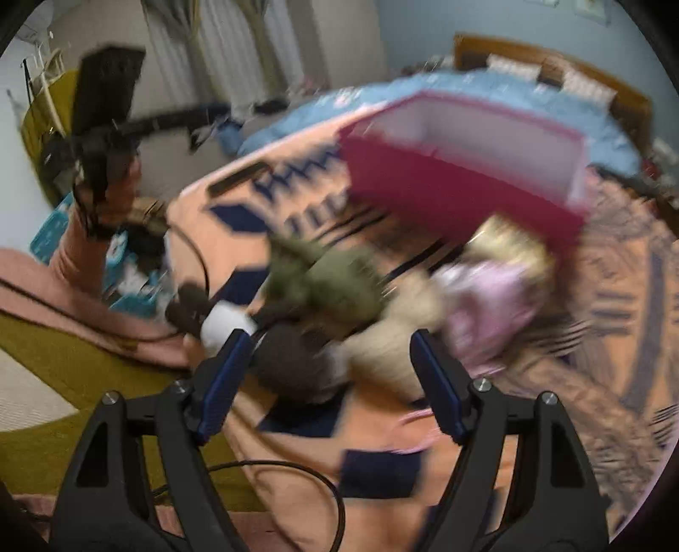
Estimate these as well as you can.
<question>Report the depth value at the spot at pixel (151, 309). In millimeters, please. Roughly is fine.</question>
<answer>912</answer>
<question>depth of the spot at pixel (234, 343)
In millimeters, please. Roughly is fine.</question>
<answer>96</answer>
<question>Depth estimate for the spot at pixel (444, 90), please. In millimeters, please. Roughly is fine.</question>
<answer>1099</answer>
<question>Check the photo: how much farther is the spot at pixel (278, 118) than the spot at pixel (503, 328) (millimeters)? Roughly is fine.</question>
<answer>1808</answer>
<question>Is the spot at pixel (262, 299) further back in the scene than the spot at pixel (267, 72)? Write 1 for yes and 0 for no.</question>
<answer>0</answer>
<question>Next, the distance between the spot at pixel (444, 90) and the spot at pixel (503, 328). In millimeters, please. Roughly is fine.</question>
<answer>1484</answer>
